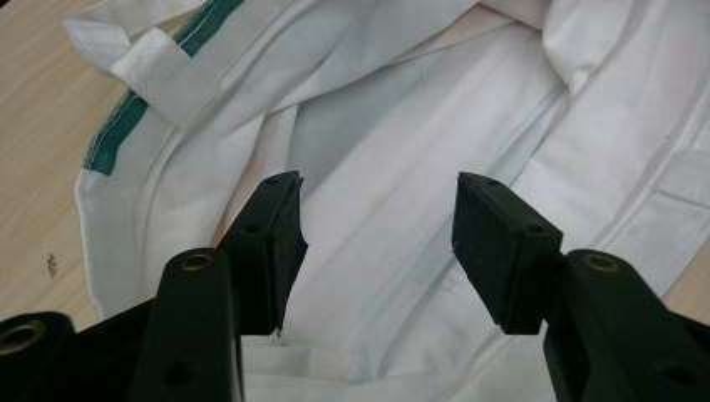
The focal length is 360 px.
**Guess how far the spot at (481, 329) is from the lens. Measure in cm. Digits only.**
15.6

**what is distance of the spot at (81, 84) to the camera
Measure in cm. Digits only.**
26.5

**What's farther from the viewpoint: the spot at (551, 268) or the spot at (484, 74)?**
spot at (484, 74)

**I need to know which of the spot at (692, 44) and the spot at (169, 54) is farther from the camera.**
spot at (692, 44)

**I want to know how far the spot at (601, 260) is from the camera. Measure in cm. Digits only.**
7.4

